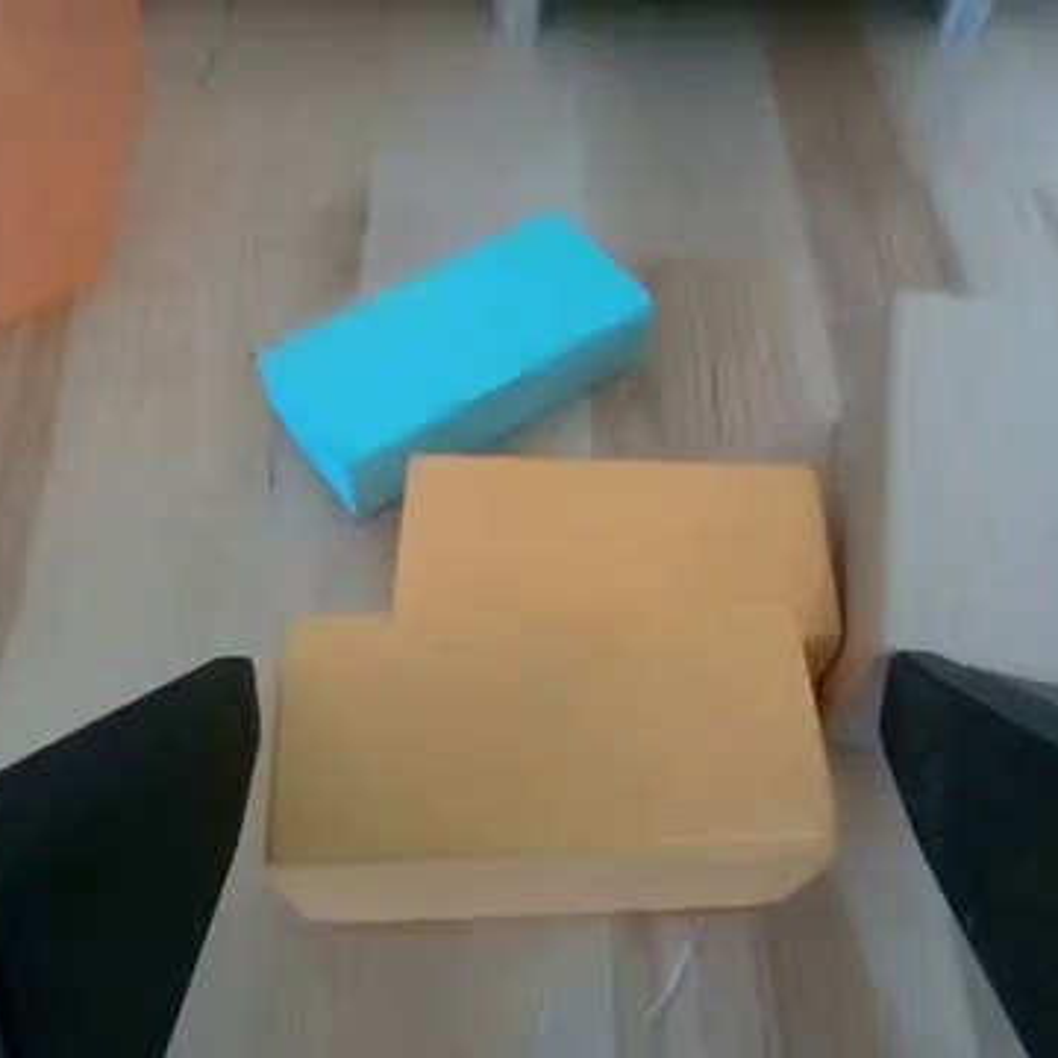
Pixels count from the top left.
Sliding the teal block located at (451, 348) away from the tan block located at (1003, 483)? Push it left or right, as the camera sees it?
left
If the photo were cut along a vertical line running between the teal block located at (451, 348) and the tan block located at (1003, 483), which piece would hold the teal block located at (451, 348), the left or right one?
left
